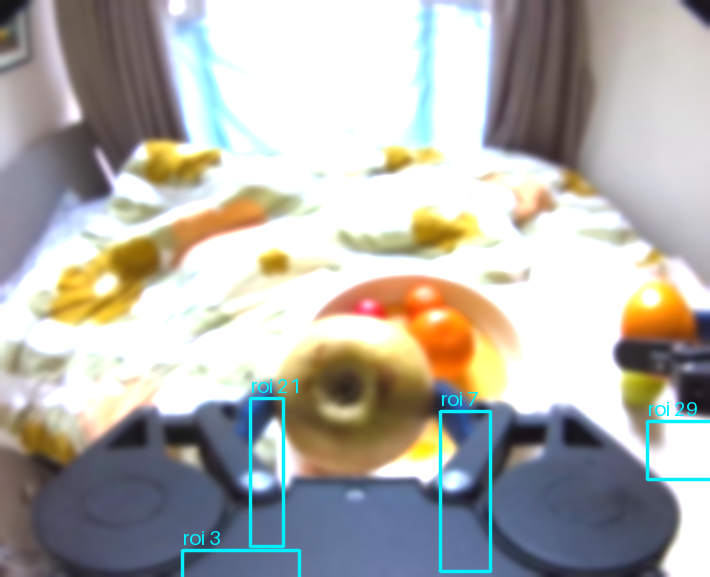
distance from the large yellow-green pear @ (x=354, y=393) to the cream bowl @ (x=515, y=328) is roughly seven inches
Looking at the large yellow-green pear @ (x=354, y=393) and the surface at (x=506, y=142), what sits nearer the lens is the large yellow-green pear @ (x=354, y=393).
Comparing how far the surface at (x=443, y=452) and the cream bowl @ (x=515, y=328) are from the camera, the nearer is the surface at (x=443, y=452).
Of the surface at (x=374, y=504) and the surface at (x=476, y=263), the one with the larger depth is the surface at (x=476, y=263).
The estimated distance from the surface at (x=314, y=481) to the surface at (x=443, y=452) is seven inches.
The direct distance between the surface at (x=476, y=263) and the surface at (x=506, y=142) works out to thirty-eight inches.
